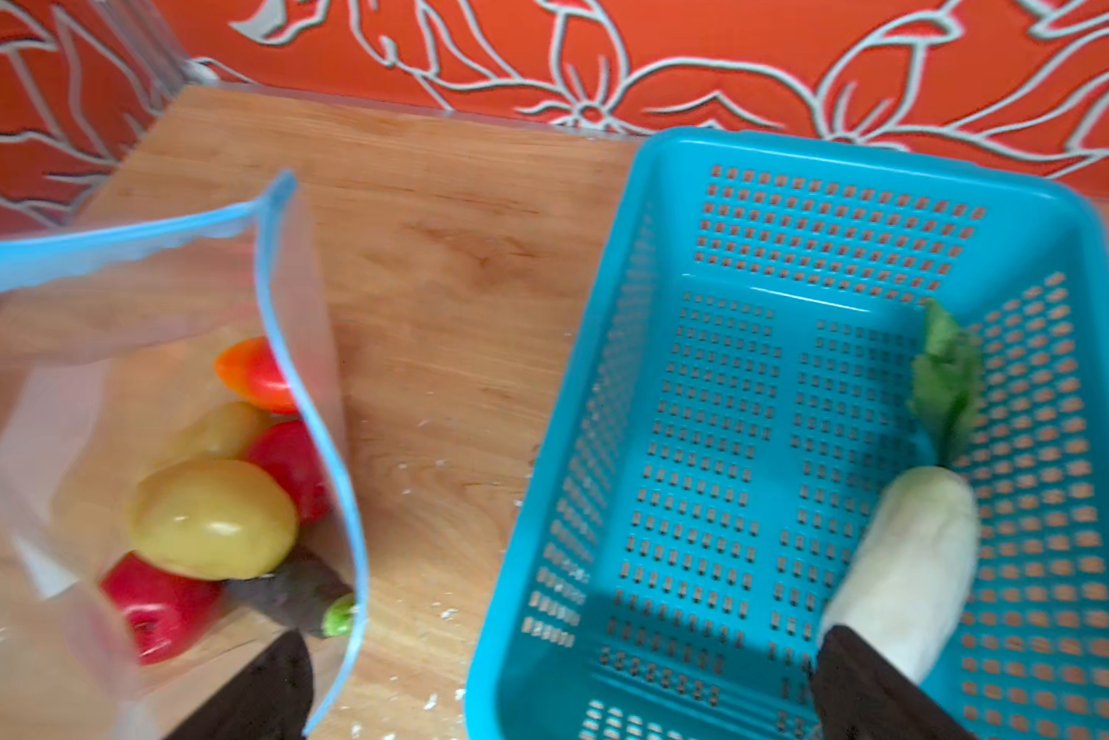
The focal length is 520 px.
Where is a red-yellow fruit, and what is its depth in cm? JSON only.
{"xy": [257, 373], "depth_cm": 35.2}
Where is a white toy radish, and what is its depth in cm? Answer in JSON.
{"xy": [903, 576], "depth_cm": 27.0}
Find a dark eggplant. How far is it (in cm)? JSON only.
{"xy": [289, 591], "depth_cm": 27.2}
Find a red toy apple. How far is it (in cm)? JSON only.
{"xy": [160, 614], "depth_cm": 29.7}
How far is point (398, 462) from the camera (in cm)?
37.7
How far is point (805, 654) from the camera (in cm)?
30.1
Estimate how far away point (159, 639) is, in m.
0.30
